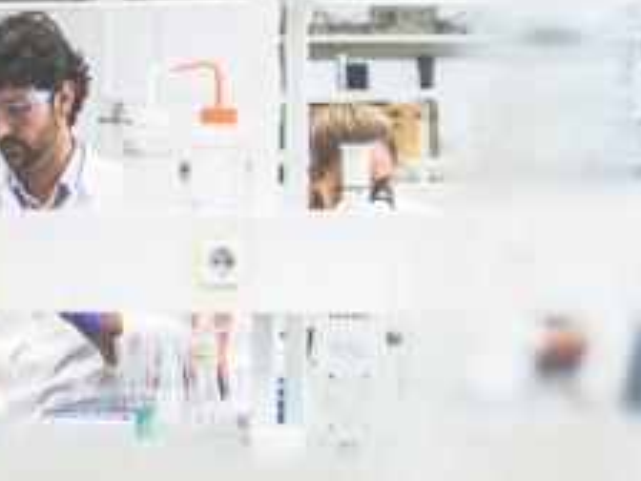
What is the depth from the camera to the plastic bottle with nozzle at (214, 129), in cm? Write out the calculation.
Opposite edges: (205, 58), (217, 208)
Physical size across the view ≈ 18.3 cm
Size in the image = √((217 − 205)² + (208 − 58)²) = 150 px
Focal length ≈ 1380 px
Distance from the camera = focal length × physical size / size in the image = 1380 × 18.3 / 150 = 168.4 cm
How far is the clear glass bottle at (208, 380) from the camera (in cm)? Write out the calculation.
Opposite edges: (207, 313), (208, 432)
Physical size across the view ≈ 15.2 cm
Size in the image = √((208 − 207)² + (432 − 313)²) = 119 px
Distance from the camera = focal length × physical size / size in the image = 1380 × 15.2 / 119 = 176.3 cm
